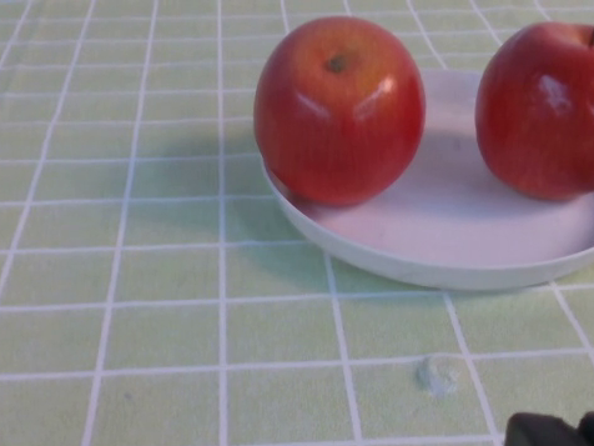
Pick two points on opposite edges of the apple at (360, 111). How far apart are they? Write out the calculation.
Physical size ~ 7.7 cm
Edge pixels: (253, 111), (424, 111)
Size in the image = 424 - 253 = 171 px
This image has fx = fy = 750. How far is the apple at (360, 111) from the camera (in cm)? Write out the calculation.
Depth = focal length * physical size / size in the image = 750 * 7.7 / 171 = 33.8 cm
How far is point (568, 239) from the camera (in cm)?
35.0
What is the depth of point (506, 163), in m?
0.355
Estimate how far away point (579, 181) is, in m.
0.343
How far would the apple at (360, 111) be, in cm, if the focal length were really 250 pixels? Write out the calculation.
Depth = focal length * physical size / size in the image = 250 * 7.7 / 171 = 11.3 cm
